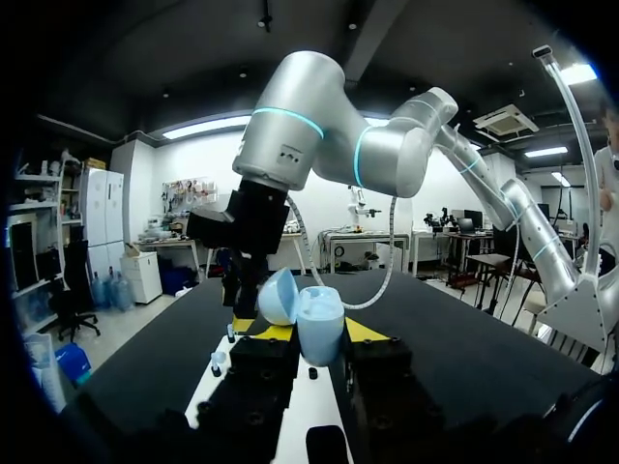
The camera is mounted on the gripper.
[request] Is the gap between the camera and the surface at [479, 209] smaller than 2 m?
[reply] No.
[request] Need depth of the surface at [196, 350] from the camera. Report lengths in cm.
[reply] 23.9 cm.
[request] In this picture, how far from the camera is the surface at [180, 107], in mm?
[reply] 2085 mm.
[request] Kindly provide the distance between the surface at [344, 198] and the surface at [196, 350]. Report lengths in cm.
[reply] 299.4 cm.
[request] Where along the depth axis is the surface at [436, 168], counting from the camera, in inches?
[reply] 126.8 in.
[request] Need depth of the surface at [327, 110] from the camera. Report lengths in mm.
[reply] 206 mm.
